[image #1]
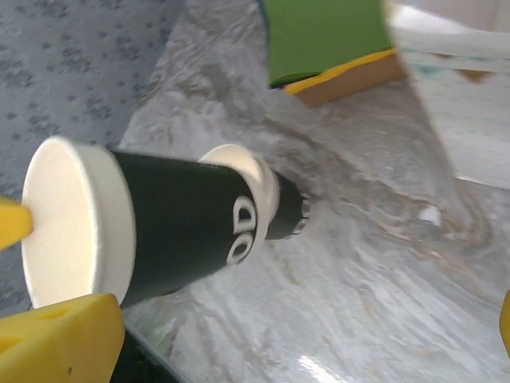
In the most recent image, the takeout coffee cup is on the left.
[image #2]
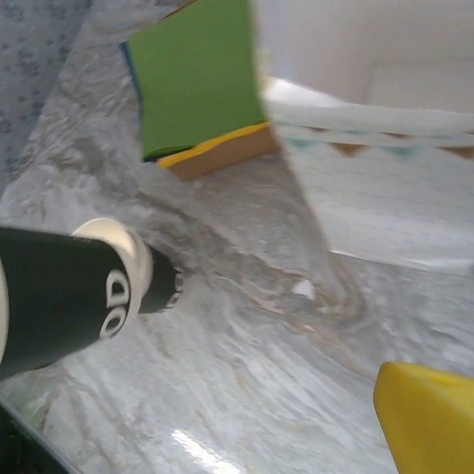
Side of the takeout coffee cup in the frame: left.
